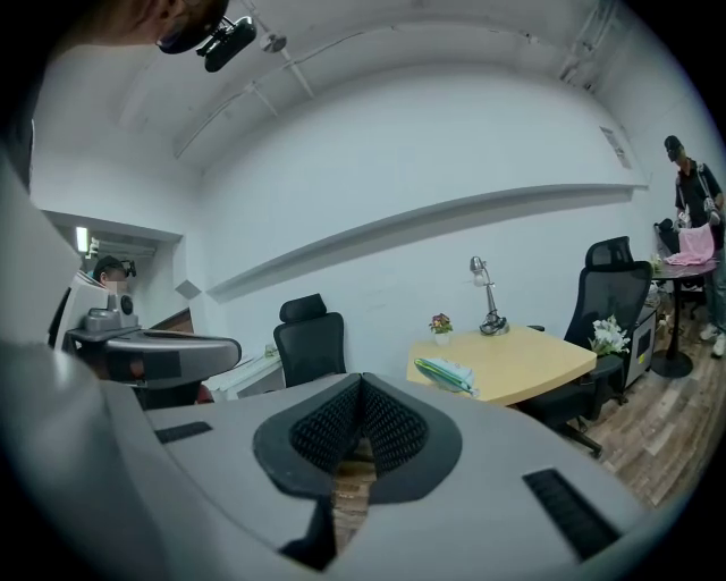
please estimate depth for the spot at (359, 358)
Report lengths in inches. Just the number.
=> 47.1
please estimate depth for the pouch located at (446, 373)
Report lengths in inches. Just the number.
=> 14.9
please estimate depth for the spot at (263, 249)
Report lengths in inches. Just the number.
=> 47.6
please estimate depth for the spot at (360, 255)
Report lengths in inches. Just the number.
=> 46.4
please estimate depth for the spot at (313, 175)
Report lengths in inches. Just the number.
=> 43.8
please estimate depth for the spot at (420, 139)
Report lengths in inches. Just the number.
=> 36.5
